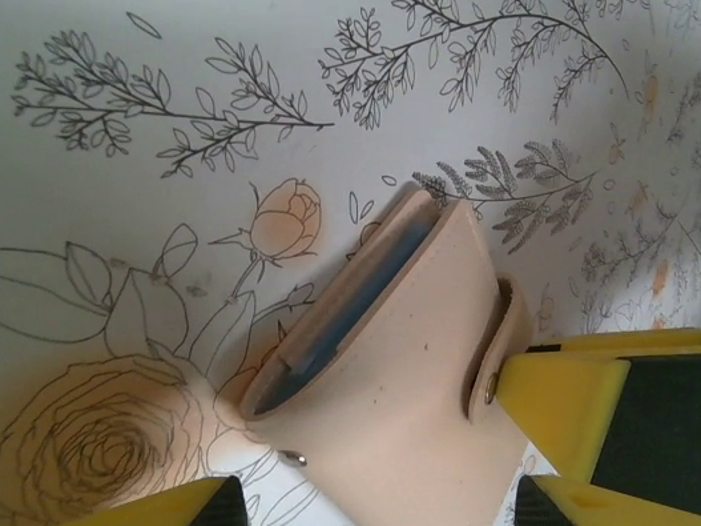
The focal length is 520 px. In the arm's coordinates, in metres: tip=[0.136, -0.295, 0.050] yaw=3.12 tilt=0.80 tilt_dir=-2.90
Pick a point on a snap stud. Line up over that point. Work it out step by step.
Snap stud: at (293, 456)
Going straight down, the gripper lands at: (291, 446)
Gap right in the image ≈ 0.001 m
Gap up in the image ≈ -0.004 m
Image right, in the arm's axes = (cos(yaw), sin(yaw)) = (cos(3.12), sin(3.12)) = (-1.000, 0.022)
Image up, in the arm's axes = (-sin(yaw), cos(yaw)) = (-0.022, -1.000)
Move = gap right × image right + gap up × image up = 0.001 × (-1.000, 0.022) + (-0.004) × (-0.022, -1.000) = (-0.001, 0.004) m
New position = tip + move = (0.136, -0.295) + (-0.001, 0.004) = (0.135, -0.291) m
Distance to move = √((-0.001)² + 0.004²) = 0.004 m
Already lined up (within 0.02 m)? 0.004 < 0.02, so yes
